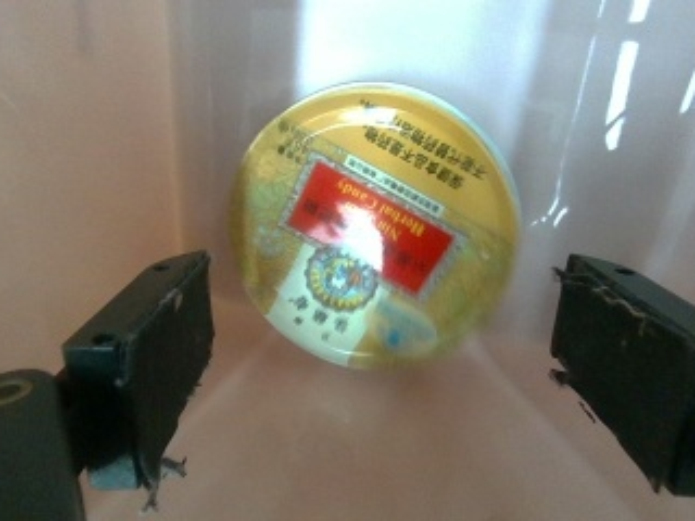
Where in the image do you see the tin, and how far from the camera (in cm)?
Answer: (x=376, y=222), 11.1 cm
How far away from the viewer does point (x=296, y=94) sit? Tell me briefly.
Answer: 12.5 cm from the camera.
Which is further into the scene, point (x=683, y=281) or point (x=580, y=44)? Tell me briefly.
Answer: Probably point (x=683, y=281).
